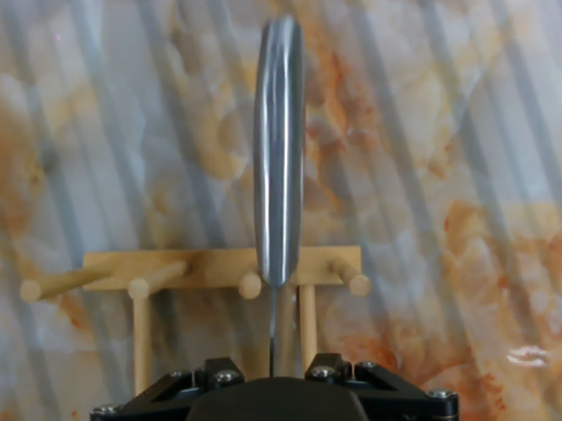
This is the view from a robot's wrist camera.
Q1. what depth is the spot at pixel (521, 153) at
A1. Approximately 328 millimeters

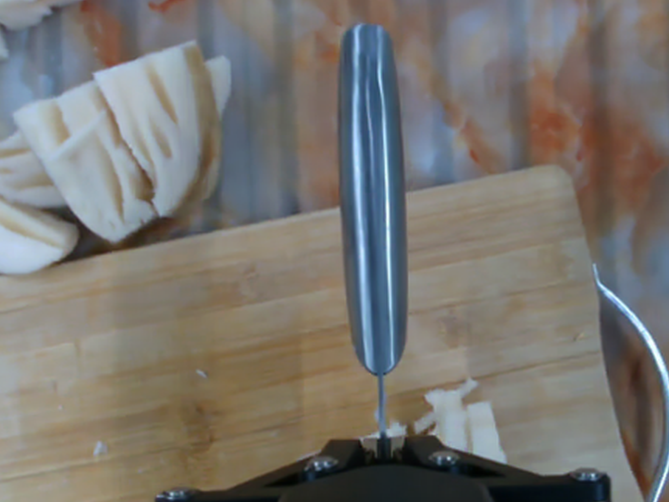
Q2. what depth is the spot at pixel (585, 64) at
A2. Approximately 354 millimeters

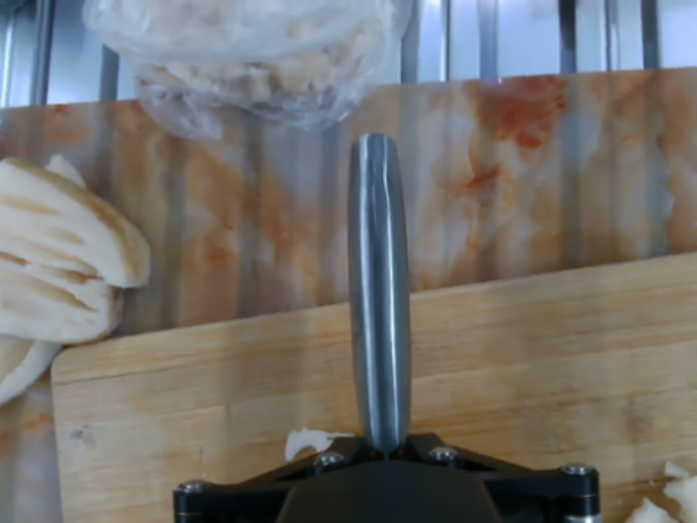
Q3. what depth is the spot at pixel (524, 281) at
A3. Approximately 298 millimeters

